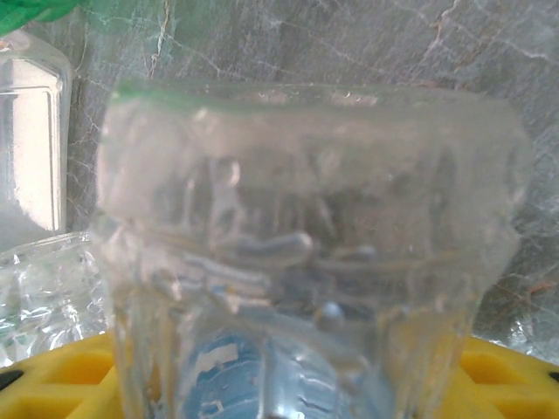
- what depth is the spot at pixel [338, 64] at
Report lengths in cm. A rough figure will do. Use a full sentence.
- The range from the camera to the spot at pixel [338, 64] is 9 cm.
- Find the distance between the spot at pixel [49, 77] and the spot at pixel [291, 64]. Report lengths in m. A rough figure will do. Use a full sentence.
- The direct distance between the spot at pixel [49, 77] and the spot at pixel [291, 64] works out to 0.10 m.
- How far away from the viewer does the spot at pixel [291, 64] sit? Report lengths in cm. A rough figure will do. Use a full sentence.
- The spot at pixel [291, 64] has a depth from the camera of 9 cm.
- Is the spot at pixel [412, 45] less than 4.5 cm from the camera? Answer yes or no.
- no
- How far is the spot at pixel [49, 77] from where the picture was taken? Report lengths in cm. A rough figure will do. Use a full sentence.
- The range from the camera to the spot at pixel [49, 77] is 13 cm.
